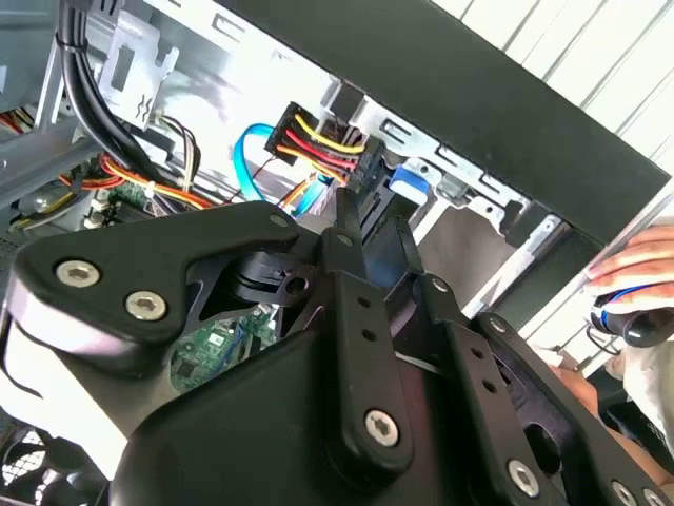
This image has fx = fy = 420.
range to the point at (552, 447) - 9.4 cm.
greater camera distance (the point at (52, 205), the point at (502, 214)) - The point at (52, 205).
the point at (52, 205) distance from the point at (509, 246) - 34.3 cm.
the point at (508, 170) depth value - 16.1 cm.
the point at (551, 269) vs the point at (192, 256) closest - The point at (192, 256).
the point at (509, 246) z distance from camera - 19.8 cm.
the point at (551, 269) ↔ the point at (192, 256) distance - 15.8 cm.
